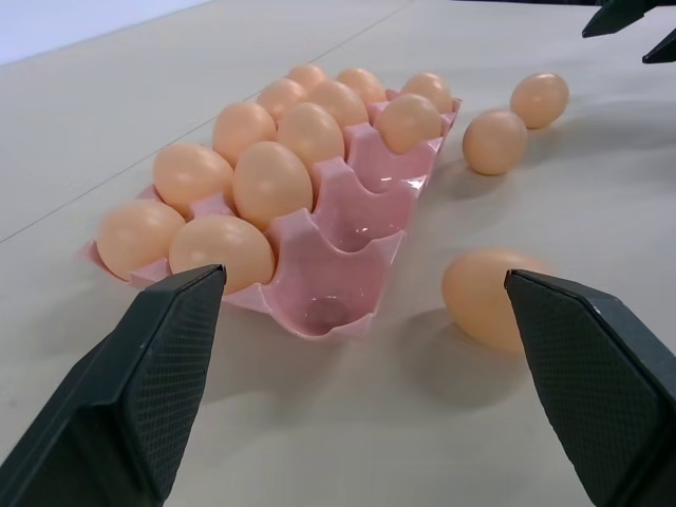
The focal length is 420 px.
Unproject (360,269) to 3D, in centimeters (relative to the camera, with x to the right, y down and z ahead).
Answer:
(0.9, 0.6, 17.1)

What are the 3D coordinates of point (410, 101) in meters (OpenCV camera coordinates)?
(0.040, -0.085, 0.230)

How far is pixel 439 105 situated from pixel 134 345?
0.253 meters

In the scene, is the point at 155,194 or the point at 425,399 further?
the point at 155,194

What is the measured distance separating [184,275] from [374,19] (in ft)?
1.967

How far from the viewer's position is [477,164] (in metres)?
0.258

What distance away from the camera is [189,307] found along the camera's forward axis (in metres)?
0.078

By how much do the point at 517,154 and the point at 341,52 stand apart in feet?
0.993

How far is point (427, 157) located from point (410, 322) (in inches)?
3.62

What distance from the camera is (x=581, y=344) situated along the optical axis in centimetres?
7.2

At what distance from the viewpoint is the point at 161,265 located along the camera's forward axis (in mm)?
163

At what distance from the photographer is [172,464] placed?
2.79 inches

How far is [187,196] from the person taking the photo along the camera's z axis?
196mm

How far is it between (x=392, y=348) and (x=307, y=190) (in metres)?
0.078

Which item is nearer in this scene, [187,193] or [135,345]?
[135,345]

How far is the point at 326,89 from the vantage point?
0.255 metres

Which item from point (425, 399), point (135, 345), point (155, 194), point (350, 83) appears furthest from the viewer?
point (350, 83)

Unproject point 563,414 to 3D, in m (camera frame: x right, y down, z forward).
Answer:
(0.043, 0.030, 0.078)

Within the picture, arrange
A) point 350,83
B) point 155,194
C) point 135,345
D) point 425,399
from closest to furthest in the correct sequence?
point 135,345, point 425,399, point 155,194, point 350,83

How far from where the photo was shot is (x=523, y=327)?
3.79 inches

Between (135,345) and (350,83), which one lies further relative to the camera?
(350,83)

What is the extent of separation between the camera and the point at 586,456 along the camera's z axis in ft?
0.234

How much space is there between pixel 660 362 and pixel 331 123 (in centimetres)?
18.7
